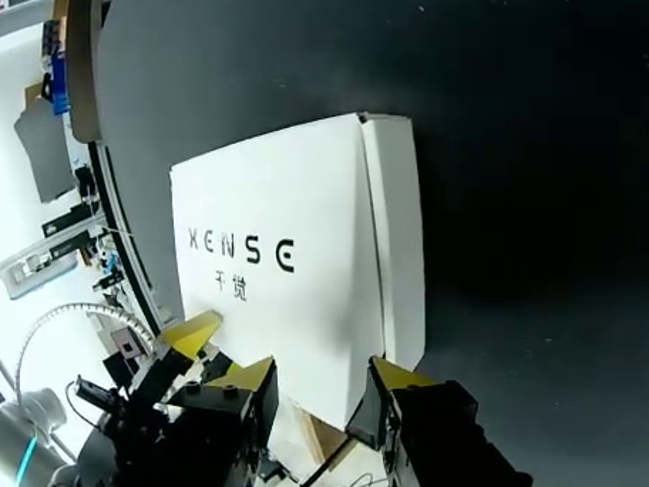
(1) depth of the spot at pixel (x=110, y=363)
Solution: 238.4 cm
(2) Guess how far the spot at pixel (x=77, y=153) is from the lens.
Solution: 168.6 cm
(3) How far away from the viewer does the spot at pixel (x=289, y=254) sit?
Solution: 13.5 cm
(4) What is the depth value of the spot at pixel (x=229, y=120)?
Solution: 21.5 cm
